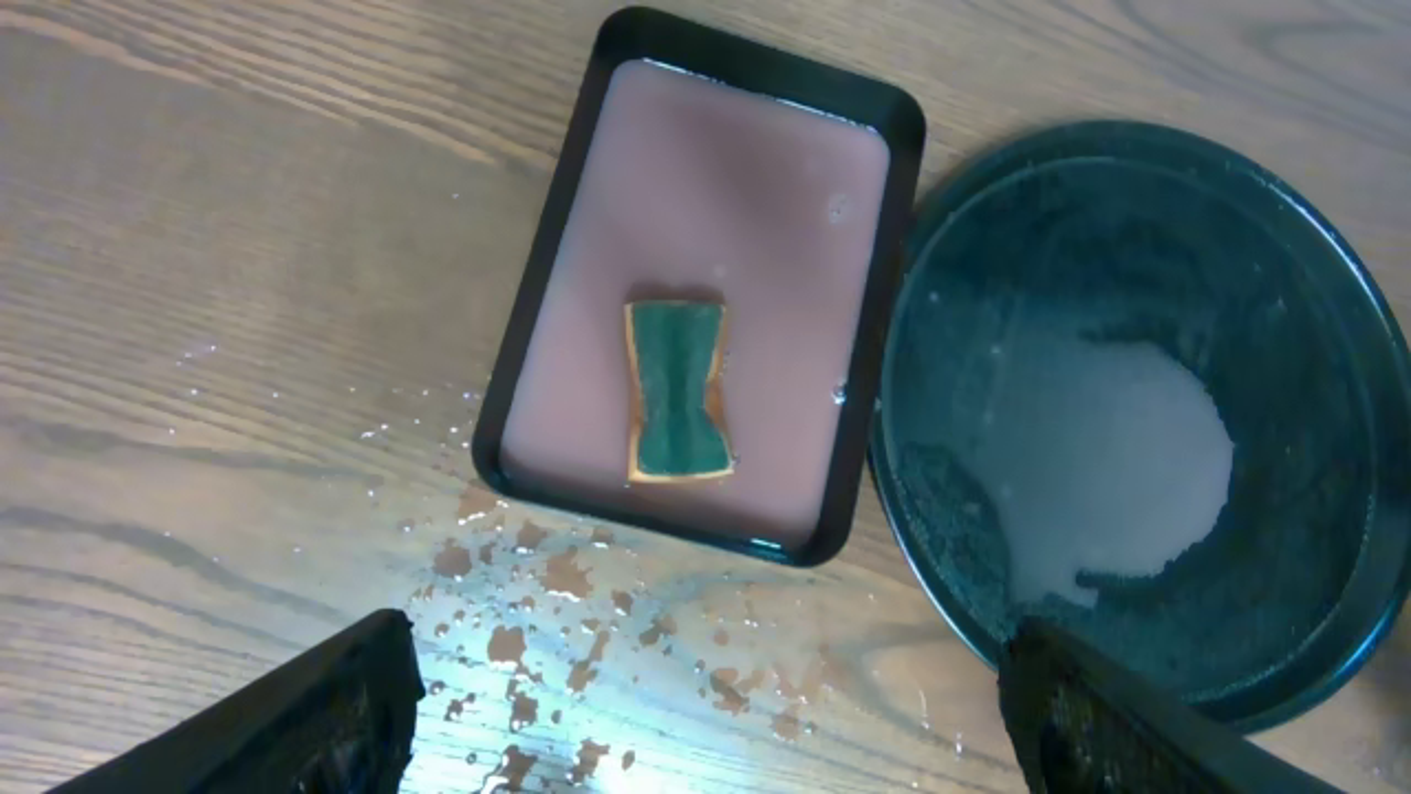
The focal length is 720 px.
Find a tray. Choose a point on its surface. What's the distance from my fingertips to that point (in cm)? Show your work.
Where the fingertips would meet: at (703, 652), depth ≈ 9.5 cm
Tray: at (750, 210), depth ≈ 40.8 cm
Ahead = object depth − fingertip depth = 40.8 − 9.5 = 31.3 cm
Right of the fingertips ≈ 2.3 cm
Down from the fingertips ≈ -14.1 cm
Distance = √(ahead² + right² + down²) = √(31.3² + 2.3² + (-14.1)²) = 34.4 cm
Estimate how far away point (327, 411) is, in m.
0.362
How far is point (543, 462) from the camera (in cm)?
37.0
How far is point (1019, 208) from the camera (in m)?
0.434
